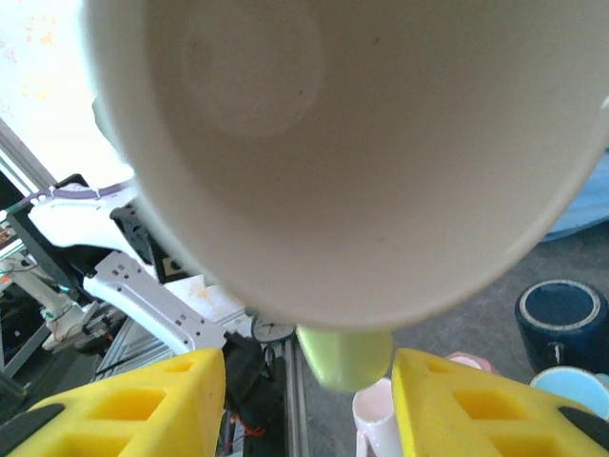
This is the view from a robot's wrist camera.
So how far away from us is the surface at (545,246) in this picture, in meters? approximately 0.568 meters
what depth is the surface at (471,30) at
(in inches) approximately 3.3 inches
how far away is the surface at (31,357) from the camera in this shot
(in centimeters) approximately 306.8 centimeters
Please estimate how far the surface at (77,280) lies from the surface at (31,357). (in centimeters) approximately 345.1 centimeters
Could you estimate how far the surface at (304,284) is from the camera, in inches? approximately 2.5 inches
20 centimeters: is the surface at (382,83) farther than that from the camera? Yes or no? no
